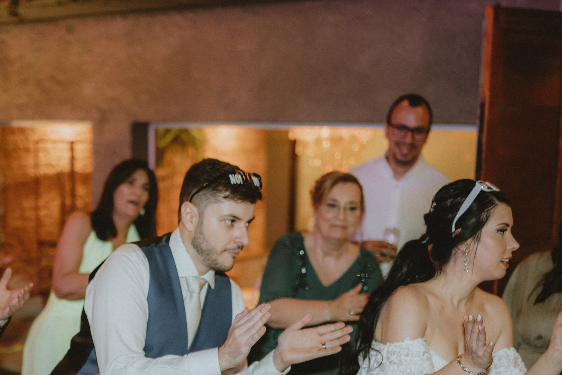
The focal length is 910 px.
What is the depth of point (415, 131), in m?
2.997
